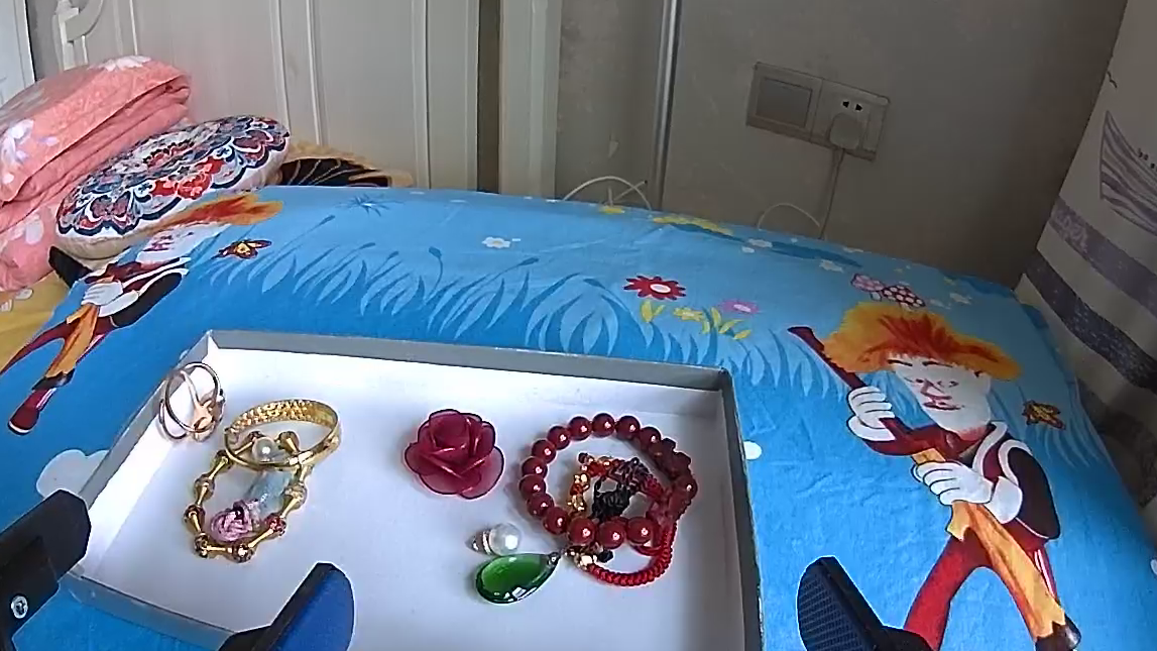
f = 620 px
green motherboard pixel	not in frame
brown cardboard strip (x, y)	not visible
the red rose_width	4.4 centimetres
